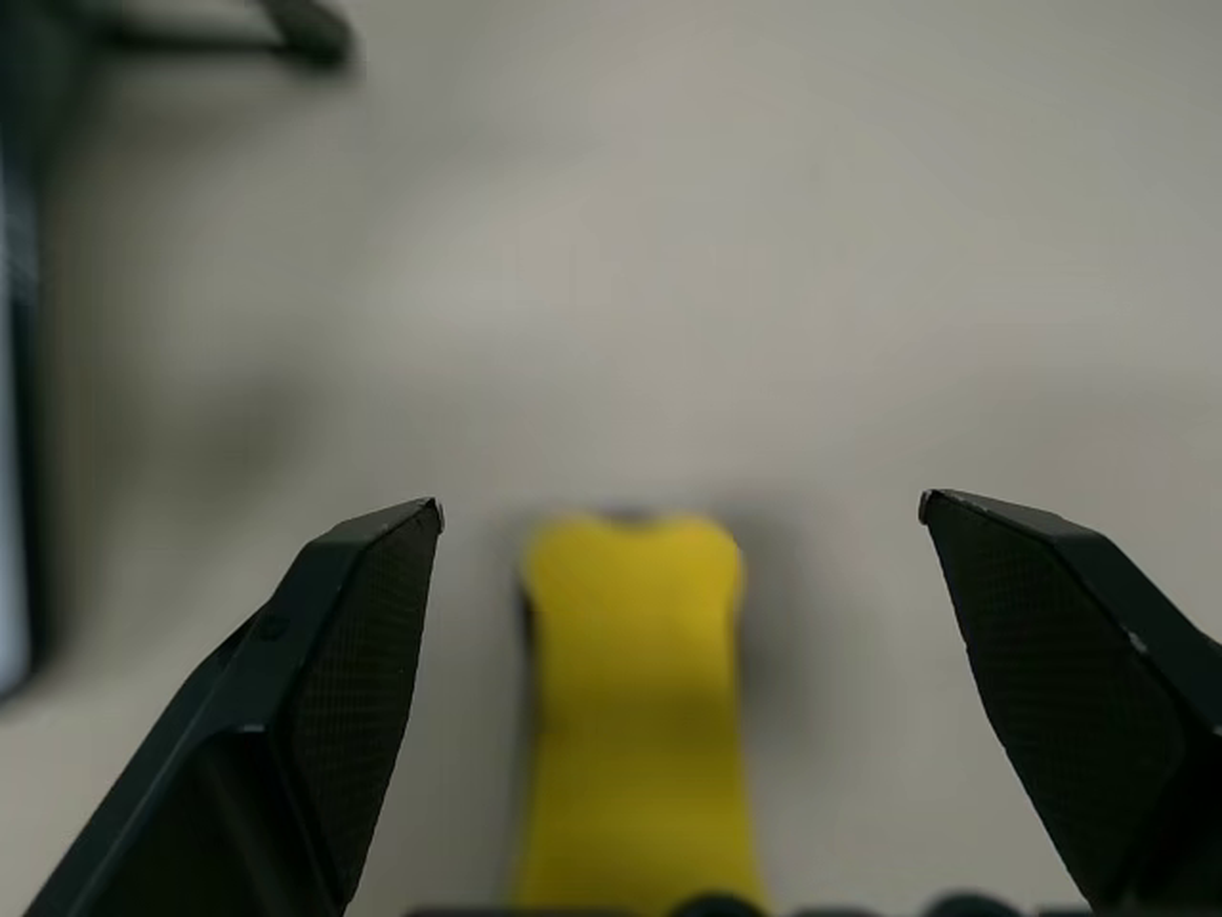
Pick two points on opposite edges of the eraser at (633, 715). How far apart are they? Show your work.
Physical span ≈ 3.4 cm
Edges: (529, 715), (737, 715)
Span in pixels = 737 - 529 = 208 px
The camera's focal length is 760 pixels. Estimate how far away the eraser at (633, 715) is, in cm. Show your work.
Distance = focal length × physical span / span in pixels = 760 × 3.4 / 208 = 12.4 cm
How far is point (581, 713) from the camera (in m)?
0.121
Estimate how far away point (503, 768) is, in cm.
12.4
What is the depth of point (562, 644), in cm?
12.7
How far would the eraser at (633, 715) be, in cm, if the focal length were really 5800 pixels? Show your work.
Distance = focal length × physical span / span in pixels = 5800 × 3.4 / 208 = 94.8 cm
